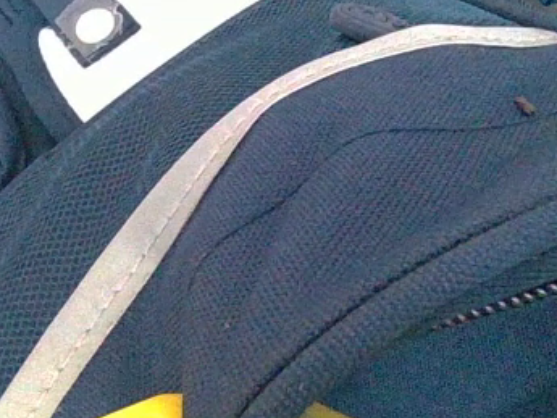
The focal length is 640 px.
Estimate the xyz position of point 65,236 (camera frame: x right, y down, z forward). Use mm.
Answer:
(-51, 7, 148)

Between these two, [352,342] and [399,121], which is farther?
[399,121]

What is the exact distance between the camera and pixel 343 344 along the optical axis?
78mm

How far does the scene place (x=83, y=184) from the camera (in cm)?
15.2

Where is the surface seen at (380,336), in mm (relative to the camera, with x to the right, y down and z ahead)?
(12, 16, 80)

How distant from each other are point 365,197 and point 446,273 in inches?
0.93

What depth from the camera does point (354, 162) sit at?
11.3 cm

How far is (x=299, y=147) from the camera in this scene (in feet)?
0.41

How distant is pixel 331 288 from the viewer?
0.290 feet

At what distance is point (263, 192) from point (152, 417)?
51 millimetres

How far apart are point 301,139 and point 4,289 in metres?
0.08

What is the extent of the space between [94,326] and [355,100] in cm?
7.0

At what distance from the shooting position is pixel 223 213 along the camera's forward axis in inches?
4.75

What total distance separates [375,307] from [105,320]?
0.07 metres

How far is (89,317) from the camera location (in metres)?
0.13

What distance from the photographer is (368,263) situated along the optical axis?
90mm

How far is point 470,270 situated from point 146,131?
0.09 meters

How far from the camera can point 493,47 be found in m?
0.14

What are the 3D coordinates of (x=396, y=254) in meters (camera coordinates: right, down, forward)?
(0.016, 0.006, 0.090)

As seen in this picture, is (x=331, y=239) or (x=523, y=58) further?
(x=523, y=58)
